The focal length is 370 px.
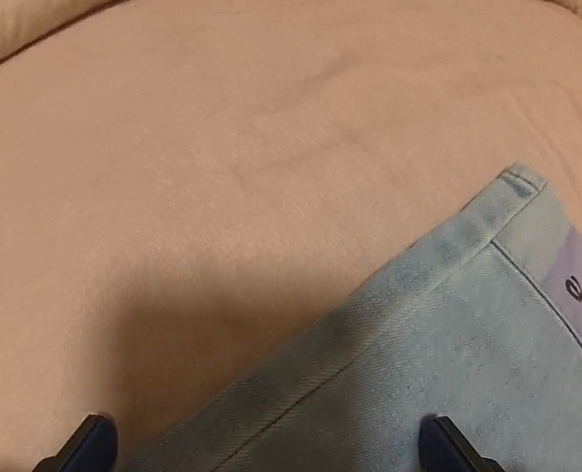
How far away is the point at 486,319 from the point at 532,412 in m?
0.037

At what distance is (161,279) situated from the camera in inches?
4.21

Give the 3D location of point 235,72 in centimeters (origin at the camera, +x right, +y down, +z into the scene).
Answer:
(-2.5, -8.0, 16.3)

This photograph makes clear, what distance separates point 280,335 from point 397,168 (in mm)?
80

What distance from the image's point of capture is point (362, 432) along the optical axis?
87 millimetres

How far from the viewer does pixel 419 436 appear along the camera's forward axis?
0.288ft

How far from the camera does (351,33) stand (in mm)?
194

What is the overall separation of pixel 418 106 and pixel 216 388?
15.0cm

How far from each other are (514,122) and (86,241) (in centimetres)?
21.2

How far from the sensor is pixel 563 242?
0.431 ft

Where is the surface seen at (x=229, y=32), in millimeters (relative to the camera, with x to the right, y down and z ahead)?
(-32, -119, 185)

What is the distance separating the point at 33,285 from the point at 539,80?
0.322 meters

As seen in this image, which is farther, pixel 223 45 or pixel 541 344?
pixel 223 45

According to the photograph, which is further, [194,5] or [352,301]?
[194,5]

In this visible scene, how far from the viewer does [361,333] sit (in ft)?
0.334

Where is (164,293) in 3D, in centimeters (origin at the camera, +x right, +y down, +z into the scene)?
(-3.8, 1.6, 10.4)

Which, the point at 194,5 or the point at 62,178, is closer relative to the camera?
the point at 62,178

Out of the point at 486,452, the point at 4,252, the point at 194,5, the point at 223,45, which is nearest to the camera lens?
the point at 486,452

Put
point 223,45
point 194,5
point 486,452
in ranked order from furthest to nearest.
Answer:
point 194,5, point 223,45, point 486,452

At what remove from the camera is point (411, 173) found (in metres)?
0.138

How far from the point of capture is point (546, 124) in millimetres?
177

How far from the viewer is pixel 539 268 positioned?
0.122 metres

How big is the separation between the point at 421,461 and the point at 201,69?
0.184 metres
